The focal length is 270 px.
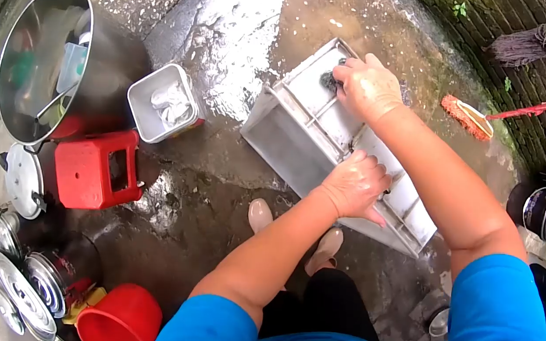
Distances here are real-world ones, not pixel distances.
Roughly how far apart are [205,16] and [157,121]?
490 mm

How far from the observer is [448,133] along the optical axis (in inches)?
44.45

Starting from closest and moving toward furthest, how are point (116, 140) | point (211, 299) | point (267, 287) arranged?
point (211, 299) < point (267, 287) < point (116, 140)

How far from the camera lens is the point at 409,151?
304mm

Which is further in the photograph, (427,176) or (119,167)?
(119,167)

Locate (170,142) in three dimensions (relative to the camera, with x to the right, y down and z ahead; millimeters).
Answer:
(-427, -114, 1055)

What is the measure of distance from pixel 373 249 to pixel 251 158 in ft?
2.312

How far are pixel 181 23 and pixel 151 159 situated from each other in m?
0.587

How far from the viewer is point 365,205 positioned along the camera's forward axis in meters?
0.414

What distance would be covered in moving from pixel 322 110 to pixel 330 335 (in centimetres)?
46.5

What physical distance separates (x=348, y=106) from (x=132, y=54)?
2.914 ft

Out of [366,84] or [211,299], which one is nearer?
[211,299]

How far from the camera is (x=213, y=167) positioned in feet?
3.565

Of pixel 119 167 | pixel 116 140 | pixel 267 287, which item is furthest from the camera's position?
pixel 119 167

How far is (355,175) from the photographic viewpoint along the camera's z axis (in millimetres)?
408

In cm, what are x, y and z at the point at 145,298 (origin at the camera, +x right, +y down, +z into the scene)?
(-63.8, 60.7, 109.3)

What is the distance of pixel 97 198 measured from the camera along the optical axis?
803 mm

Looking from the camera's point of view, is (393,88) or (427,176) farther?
(393,88)

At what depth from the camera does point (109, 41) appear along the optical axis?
755 mm

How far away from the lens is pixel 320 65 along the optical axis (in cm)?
42.4

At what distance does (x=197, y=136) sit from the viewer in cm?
106.8

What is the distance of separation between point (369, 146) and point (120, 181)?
1204 mm

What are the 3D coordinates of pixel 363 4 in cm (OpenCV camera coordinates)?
(38.7, -76.3, 100.9)
